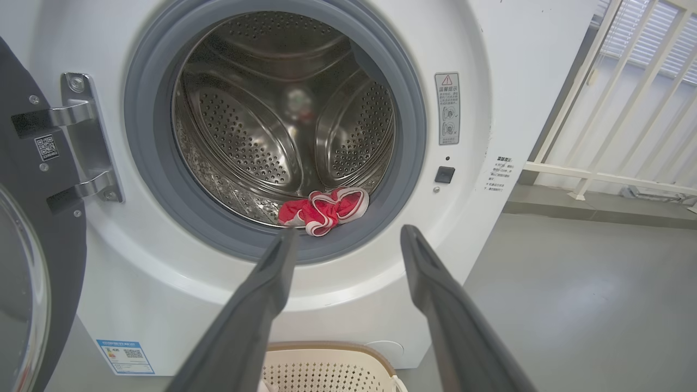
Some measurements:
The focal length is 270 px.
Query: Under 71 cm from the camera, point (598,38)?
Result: Nope.
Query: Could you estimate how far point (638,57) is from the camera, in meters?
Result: 1.255 m.
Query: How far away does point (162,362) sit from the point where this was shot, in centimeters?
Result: 45.7 cm.
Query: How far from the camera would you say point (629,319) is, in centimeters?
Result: 85.5 cm.
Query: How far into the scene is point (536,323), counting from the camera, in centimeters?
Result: 78.5 cm.
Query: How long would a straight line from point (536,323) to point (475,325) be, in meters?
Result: 0.951 m.
